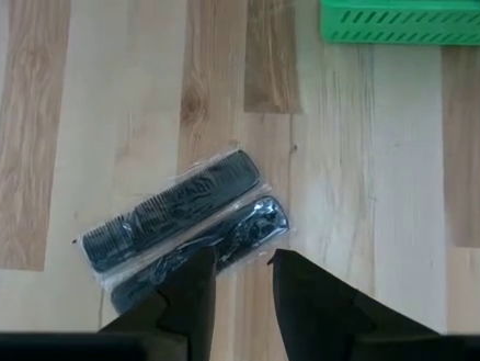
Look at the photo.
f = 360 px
distance from camera to the green bin @ (421, 22) (cm) = 20.7
the green bin @ (421, 22) horizontal offset from tool tip (cm) = 11.3 right
the black comb @ (192, 201) lateral offset from the gripper axis (cm) = 2.4 left
the black comb @ (192, 201) along-axis offset from fingertips (cm) = 12.8
